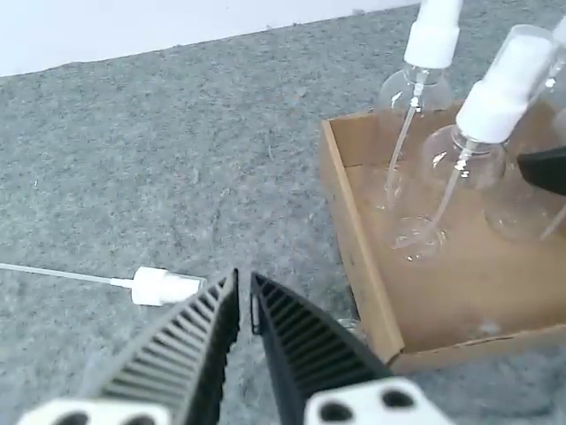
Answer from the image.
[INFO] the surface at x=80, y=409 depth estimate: 7.1 centimeters
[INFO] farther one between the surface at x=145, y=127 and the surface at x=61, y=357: the surface at x=145, y=127
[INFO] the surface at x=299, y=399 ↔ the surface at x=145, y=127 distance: 26.9 centimeters
